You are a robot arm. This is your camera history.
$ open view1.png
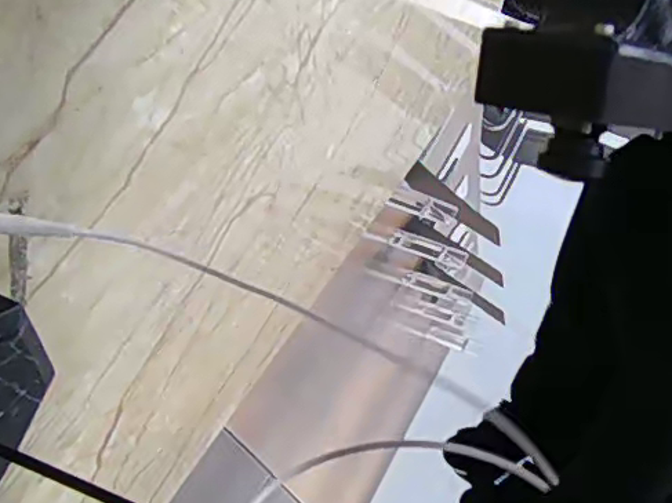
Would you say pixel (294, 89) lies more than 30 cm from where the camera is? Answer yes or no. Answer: Yes
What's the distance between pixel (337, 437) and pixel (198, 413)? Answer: 19.6 cm
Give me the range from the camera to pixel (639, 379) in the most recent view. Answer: 18.5 cm
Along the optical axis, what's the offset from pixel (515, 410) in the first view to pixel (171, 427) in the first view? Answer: 26.5 cm
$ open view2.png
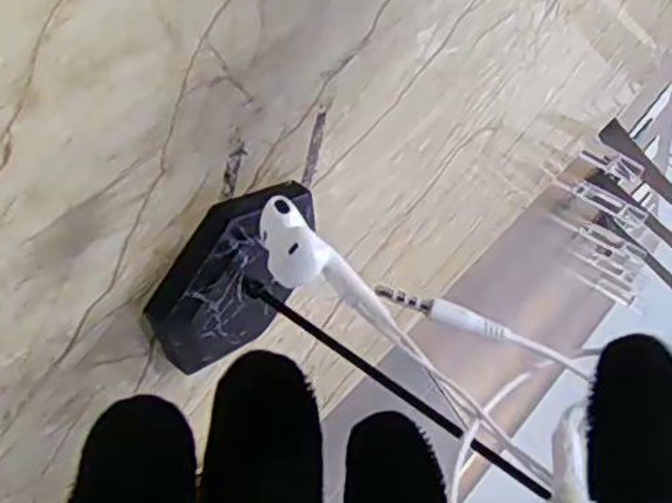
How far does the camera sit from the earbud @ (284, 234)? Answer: 34.2 cm
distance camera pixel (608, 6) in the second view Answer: 59.5 cm
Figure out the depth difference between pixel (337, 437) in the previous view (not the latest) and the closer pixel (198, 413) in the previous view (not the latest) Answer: 15.7 cm
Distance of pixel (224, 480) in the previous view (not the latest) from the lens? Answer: 63.8 cm
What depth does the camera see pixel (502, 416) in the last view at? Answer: 70.9 cm
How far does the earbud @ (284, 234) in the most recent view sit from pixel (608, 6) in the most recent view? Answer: 39.5 cm
